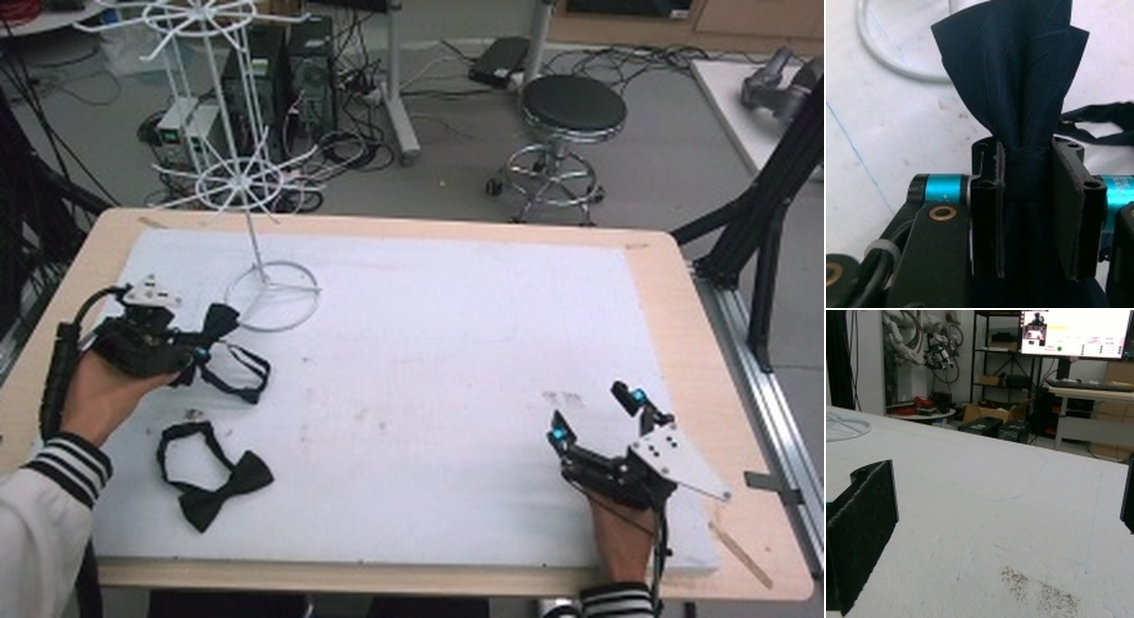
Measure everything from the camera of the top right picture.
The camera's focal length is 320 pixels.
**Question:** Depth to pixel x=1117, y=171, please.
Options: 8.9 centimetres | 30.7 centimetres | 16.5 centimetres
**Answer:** 16.5 centimetres

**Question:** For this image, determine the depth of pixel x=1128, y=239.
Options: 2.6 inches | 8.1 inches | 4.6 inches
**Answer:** 2.6 inches

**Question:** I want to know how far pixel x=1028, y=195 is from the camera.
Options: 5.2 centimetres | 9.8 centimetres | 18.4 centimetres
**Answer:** 9.8 centimetres

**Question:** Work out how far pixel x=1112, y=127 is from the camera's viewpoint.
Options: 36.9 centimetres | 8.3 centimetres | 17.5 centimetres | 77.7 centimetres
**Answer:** 17.5 centimetres

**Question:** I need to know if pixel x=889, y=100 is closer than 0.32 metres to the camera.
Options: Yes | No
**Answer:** Yes

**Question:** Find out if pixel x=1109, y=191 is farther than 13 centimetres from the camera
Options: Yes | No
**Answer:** No

